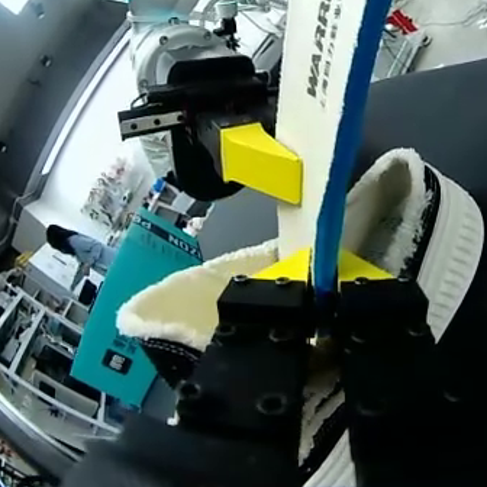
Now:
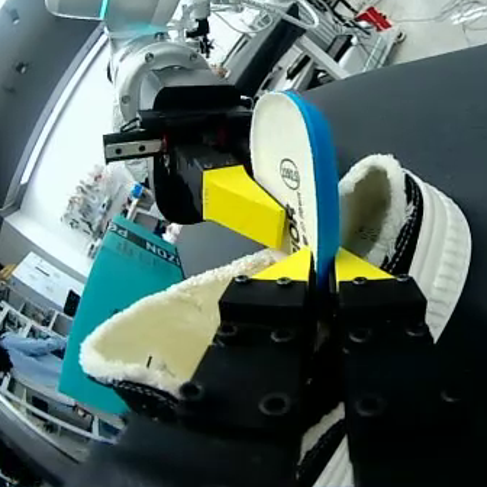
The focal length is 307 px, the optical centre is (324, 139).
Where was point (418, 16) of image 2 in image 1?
[444, 20]
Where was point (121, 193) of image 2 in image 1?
[142, 186]
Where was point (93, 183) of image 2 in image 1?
[115, 176]
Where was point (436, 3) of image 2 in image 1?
[462, 7]
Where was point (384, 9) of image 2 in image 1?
[410, 12]
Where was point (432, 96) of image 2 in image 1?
[455, 100]
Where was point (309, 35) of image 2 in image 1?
hidden
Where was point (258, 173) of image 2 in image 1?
moved
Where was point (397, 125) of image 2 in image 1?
[421, 127]
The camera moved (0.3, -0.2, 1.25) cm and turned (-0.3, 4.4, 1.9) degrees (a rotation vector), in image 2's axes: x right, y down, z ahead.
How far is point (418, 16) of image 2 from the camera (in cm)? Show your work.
In image 1: (444, 20)
Lens distortion: too large to triangulate
Depth ~ 204.5 cm
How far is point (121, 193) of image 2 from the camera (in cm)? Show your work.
In image 1: (142, 186)
Lens distortion: too large to triangulate
Depth ~ 377.4 cm
